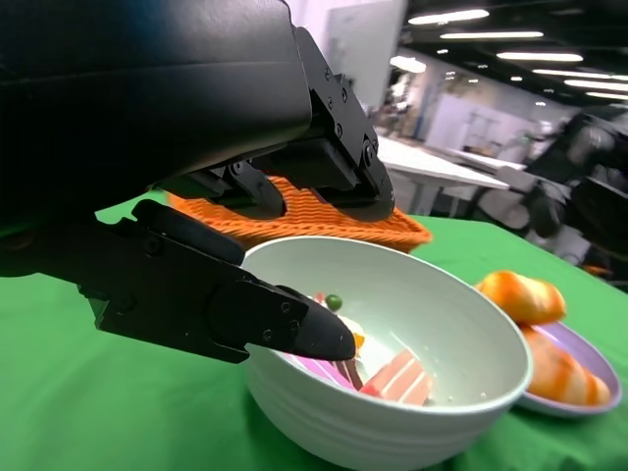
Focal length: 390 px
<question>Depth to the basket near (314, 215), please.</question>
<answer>56.5 centimetres</answer>
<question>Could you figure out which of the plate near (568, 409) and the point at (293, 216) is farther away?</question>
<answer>The point at (293, 216)</answer>
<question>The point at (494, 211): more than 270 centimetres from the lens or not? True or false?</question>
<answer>False</answer>
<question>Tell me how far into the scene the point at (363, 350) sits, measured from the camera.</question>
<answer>32.6 centimetres</answer>
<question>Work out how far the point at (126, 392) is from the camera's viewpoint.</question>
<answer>25.9 centimetres</answer>
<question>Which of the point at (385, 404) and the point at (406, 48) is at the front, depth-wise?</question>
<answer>The point at (385, 404)</answer>
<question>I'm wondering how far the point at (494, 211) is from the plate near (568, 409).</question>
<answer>170.5 centimetres</answer>
